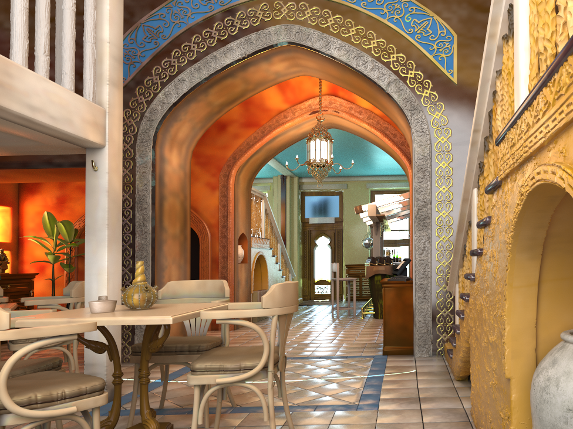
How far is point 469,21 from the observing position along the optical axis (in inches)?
269

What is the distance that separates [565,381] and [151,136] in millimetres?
6673

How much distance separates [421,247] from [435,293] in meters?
0.68

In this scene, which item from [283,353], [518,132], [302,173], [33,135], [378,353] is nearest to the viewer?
[518,132]

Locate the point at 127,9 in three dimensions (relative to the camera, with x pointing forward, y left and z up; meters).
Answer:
(7.96, 2.17, 2.85)

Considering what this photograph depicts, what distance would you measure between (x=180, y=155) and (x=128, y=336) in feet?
9.20

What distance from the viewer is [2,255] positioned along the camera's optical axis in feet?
35.3

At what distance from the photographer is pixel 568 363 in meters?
1.92

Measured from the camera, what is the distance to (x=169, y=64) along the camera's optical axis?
25.4ft

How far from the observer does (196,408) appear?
3.39 meters

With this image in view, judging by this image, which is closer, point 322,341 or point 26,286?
point 322,341

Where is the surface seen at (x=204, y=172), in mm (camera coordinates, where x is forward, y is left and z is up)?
(10919, 1619, 830)

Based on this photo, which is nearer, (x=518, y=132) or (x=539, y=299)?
(x=518, y=132)

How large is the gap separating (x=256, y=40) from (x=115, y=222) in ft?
11.1

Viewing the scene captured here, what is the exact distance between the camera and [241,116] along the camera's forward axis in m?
10.8

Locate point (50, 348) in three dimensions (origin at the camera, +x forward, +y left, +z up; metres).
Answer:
(5.58, 2.27, -1.36)

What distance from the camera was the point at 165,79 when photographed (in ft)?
25.3

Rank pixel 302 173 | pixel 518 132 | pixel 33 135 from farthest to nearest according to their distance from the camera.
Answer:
1. pixel 302 173
2. pixel 33 135
3. pixel 518 132

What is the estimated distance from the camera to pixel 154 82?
7.75 metres

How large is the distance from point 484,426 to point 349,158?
12.3 m

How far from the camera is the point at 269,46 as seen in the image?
293 inches

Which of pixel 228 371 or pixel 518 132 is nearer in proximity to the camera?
pixel 518 132

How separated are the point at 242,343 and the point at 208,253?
265 centimetres
